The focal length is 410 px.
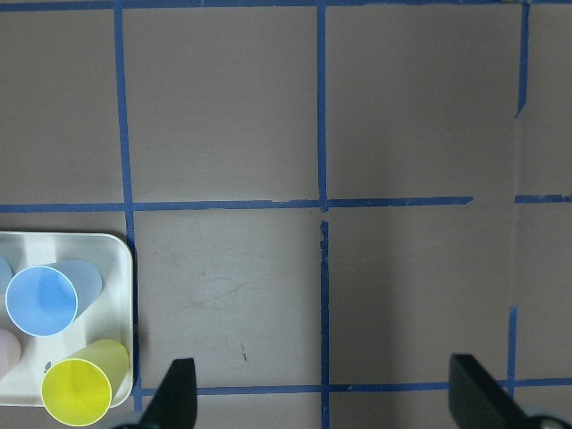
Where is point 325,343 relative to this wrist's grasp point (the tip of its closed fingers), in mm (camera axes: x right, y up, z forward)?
(35, -105, 367)

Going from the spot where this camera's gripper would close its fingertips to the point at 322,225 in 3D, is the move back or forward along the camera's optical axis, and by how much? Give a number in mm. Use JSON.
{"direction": "forward", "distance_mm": 352}

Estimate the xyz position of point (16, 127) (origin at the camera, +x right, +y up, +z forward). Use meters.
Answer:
(-0.326, 0.107, 0.495)

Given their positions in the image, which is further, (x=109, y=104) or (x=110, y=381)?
(x=109, y=104)

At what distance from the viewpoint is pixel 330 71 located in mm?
495

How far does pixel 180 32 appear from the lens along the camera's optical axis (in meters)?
0.487

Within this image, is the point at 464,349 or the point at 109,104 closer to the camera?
the point at 109,104

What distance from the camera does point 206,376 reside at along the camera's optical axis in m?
0.529

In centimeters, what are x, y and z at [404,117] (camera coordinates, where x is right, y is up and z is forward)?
(14.0, 11.9, 50.1)

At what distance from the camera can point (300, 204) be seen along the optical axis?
510 millimetres

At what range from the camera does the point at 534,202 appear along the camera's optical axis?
51.4cm

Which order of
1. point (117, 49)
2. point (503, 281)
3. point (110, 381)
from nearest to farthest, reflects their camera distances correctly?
point (110, 381) → point (117, 49) → point (503, 281)

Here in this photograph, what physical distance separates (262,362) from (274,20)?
42.0cm

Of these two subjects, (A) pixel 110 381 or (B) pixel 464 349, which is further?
(B) pixel 464 349

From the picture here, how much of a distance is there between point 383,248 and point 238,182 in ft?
0.650

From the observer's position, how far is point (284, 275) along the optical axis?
1.699 ft

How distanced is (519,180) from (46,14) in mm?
602

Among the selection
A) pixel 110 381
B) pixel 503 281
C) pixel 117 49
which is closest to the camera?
pixel 110 381

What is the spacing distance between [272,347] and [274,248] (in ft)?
0.418

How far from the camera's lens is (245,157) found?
0.503 meters

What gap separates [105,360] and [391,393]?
13.80 inches

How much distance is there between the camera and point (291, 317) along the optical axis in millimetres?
523

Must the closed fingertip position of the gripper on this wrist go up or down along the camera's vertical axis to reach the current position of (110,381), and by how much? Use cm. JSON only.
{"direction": "down", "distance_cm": 12.0}

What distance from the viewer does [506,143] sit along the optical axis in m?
0.507

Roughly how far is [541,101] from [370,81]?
0.210 metres

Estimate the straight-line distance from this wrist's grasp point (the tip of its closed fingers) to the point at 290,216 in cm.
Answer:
35.5

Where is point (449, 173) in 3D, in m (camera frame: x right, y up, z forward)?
(0.197, 0.052, 0.509)
